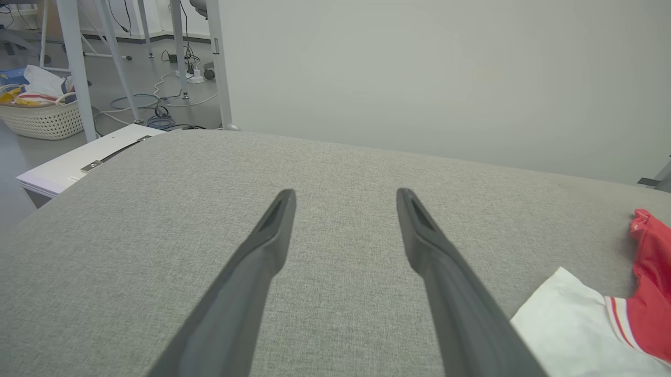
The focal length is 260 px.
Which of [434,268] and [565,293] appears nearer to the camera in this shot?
[434,268]

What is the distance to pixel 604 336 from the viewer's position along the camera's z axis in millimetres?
198

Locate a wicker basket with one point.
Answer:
(41, 117)

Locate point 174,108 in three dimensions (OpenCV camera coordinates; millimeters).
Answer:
(-852, -384, 1351)

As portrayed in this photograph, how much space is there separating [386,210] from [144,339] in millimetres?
237

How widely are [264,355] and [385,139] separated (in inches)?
22.79

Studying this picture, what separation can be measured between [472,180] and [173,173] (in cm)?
41.0

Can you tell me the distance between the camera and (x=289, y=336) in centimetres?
17.9

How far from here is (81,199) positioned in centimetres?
27.5

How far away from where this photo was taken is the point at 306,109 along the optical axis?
2.133 feet

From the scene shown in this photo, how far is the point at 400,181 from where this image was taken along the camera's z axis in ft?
1.138

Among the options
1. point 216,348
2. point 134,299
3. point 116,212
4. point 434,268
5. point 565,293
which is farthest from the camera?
point 116,212

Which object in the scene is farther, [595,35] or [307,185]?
[595,35]

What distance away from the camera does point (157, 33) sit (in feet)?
8.114

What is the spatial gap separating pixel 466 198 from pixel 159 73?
2153 mm

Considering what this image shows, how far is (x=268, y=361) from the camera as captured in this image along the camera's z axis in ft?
0.547

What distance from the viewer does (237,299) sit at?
6.2 cm

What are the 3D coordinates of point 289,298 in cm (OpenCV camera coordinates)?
(-3.5, 9.4, 20.1)
